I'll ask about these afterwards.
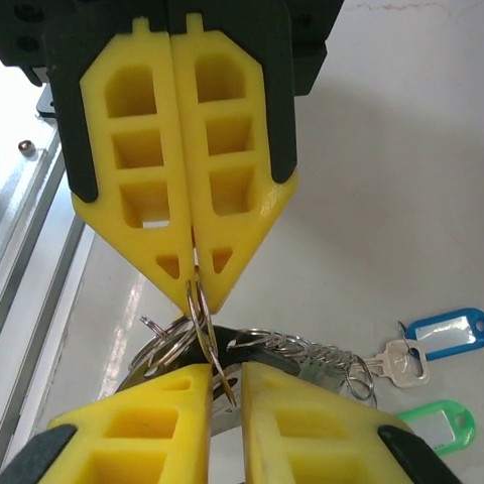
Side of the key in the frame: right.
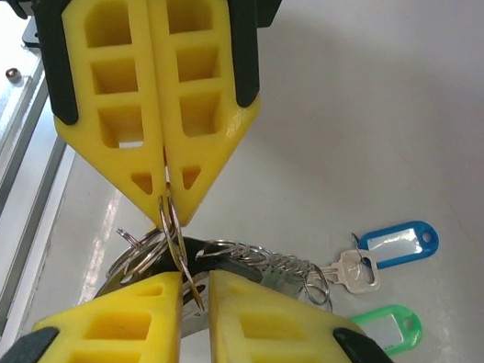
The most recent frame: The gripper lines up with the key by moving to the right.
